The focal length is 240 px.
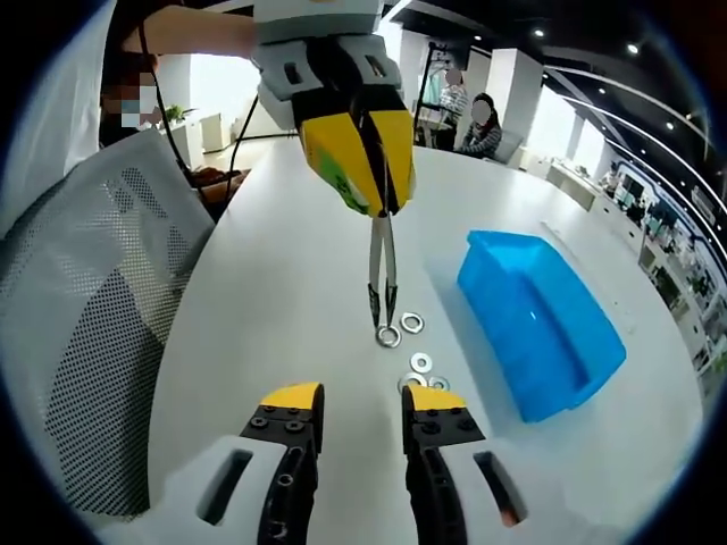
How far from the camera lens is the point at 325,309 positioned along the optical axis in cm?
18.2

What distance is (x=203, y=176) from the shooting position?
28.77 inches

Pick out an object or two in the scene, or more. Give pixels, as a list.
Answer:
- tweezers (391, 265)

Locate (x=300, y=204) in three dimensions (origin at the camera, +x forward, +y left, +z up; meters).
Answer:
(0.299, 0.085, 0.096)

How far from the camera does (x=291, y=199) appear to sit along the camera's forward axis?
0.310 metres

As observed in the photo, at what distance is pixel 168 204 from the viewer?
18.5cm

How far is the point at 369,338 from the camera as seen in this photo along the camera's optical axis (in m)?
0.167

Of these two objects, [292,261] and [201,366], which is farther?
[292,261]

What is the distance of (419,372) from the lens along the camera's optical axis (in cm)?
15.1

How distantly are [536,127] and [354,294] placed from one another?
504.9 centimetres

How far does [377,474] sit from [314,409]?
2.59 inches

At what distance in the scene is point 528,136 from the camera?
3012 millimetres

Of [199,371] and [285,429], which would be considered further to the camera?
[199,371]

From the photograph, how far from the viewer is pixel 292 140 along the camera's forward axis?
1.968 feet

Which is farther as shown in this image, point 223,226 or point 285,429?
point 223,226

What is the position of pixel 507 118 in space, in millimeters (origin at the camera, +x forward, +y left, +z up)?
(2782, -2336, 2615)

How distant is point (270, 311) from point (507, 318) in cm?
17.8

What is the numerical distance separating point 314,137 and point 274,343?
13.2 centimetres
